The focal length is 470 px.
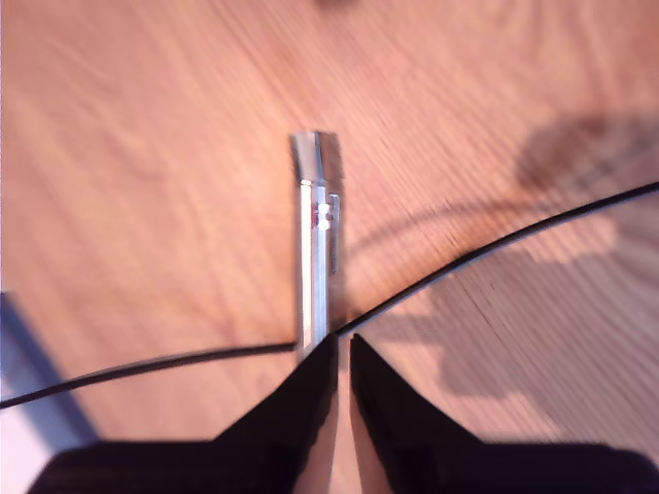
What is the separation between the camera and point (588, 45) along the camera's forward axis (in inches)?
7.06

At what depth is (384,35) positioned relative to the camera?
19.4 centimetres

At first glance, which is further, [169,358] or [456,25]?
[169,358]

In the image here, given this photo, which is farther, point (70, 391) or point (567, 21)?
point (70, 391)

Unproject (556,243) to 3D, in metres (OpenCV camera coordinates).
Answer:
(0.090, -0.002, 0.191)

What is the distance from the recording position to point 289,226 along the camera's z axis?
0.214m

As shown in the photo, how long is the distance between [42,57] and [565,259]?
0.841ft

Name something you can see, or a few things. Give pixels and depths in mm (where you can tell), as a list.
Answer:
- light-brown wood-grain table (135, 154): 224 mm
- thin black cable (494, 248)

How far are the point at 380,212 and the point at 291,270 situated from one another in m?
0.049

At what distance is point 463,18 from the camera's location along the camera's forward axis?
0.614 ft

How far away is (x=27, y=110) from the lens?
232mm

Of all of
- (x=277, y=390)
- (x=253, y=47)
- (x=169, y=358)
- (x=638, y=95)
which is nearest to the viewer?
(x=277, y=390)

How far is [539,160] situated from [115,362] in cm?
22.4

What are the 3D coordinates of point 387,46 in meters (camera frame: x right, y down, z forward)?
(0.021, -0.083, 0.194)

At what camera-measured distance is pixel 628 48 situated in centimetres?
17.7

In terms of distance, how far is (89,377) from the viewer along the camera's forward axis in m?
0.249

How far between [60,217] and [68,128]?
45mm

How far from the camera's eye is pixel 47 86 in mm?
228
